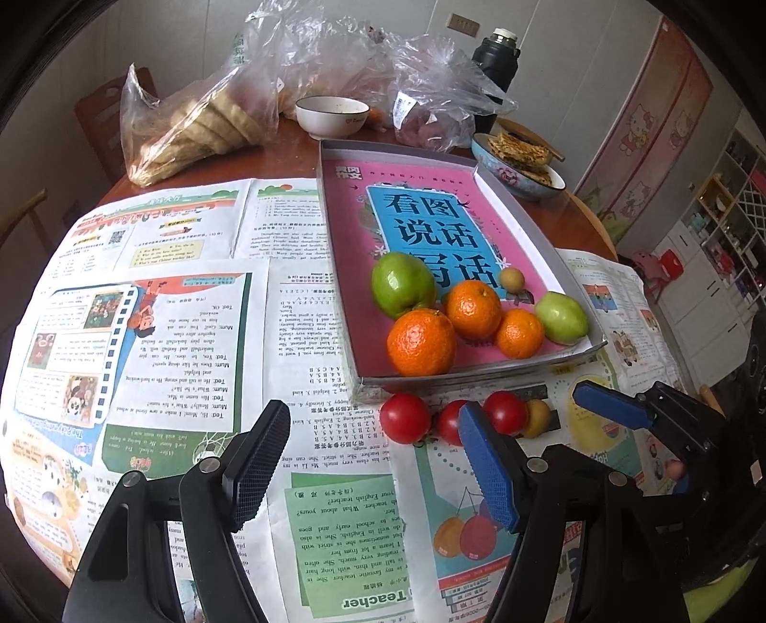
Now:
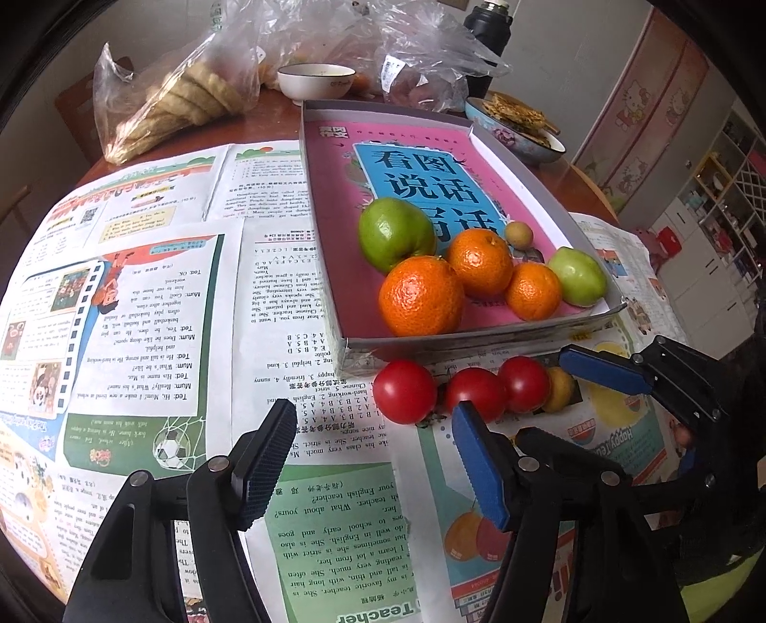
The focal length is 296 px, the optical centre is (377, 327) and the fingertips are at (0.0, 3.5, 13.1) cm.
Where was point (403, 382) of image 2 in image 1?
[404, 410]
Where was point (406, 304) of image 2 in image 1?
[408, 350]
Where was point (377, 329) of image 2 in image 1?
[385, 368]
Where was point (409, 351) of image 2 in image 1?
[410, 385]
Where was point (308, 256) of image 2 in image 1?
[326, 298]
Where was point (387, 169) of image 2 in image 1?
[397, 214]
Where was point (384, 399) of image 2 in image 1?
[388, 423]
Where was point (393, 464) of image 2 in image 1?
[393, 475]
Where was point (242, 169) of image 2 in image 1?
[265, 207]
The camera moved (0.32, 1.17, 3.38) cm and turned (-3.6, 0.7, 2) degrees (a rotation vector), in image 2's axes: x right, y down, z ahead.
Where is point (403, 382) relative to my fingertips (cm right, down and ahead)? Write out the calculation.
Same point in image 1: (404, 410)
Lens distortion: small
Without the rotation = (404, 410) rotated by (3.6, -0.7, -2) degrees = (402, 389)
Shift in y = 389 − 382 = 7 px, too small to triangulate
Estimated depth ≈ 12.6 cm
Right of the camera = (x − centre x) × depth ÷ focal length = (403 − 377) × 12.6 ÷ 296 = 1.1 cm
Down from the camera = (y − centre y) × depth ÷ focal length = (382 − 327) × 12.6 ÷ 296 = 2.3 cm
Offset = (right, down, depth) − fingertips = (1.1, 2.3, 12.6) − (0.0, 3.5, 13.1) = (1.1, -1.2, -0.5) cm
If I closed now, would that point be between the fingertips? maybe
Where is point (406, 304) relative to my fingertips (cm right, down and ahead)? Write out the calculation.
Same point in image 1: (408, 350)
Lens distortion: small
Without the rotation = (408, 350) rotated by (3.6, -0.7, -2) degrees = (405, 330)
Shift in y = 330 − 304 = 26 px
Pixels from centre = 330 − 327 = 3 px
Depth = (focal length × move down − pixels from centre × move ahead) ÷ shift = (296 × 1.17 − 3 × 3.38) ÷ 26 = (346.32 − 10.14) ÷ 26 = 336.18 ÷ 26 = 12.9 cm
Right of the camera = (x − centre x) × depth ÷ focal length = (406 − 377) × 12.9 ÷ 296 = 1.3 cm
Down from the camera = (y − centre y) × depth ÷ focal length = (304 − 327) × 12.9 ÷ 296 = -1.0 cm
Offset = (right, down, depth) − fingertips = (1.3, -1.0, 12.9) − (0.0, 3.5, 13.1) = (1.3, -4.5, -0.2) cm
If I closed now, would that point be between the fingertips? no
